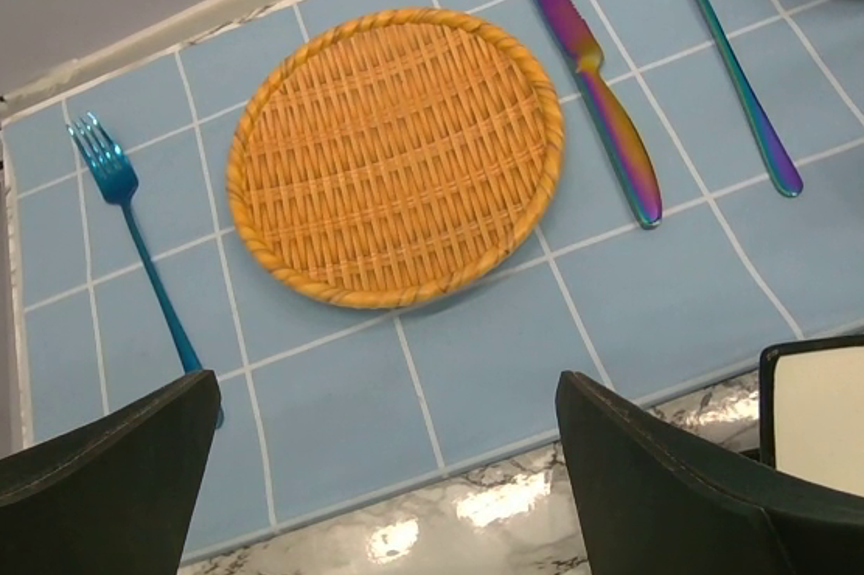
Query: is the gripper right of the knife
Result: No
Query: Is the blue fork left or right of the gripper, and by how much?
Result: Left by 0.176 meters
